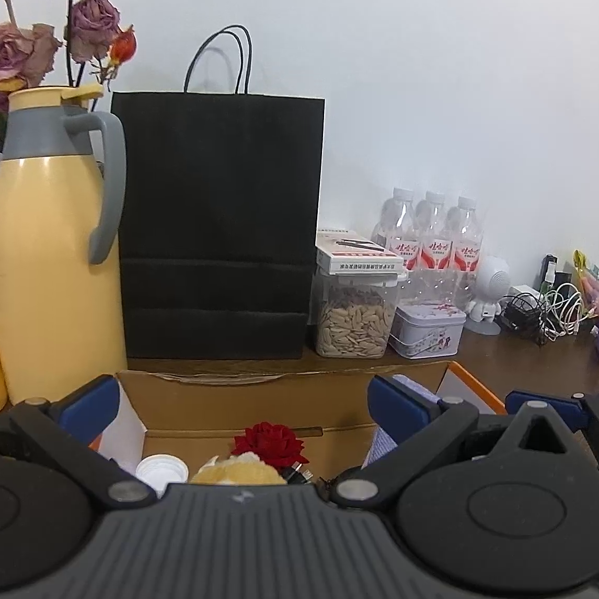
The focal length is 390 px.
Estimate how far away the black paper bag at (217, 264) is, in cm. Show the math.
Real size ≈ 32.7 cm
Opposite edges: (217, 94), (217, 358)
Size in pixels = 358 - 94 = 264 px
Distance from the camera = focal length * real size / size in pixels = 390 * 32.7 / 264 = 48.3 cm
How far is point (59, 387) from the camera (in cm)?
33.0
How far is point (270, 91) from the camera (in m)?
0.517
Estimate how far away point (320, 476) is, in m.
0.301
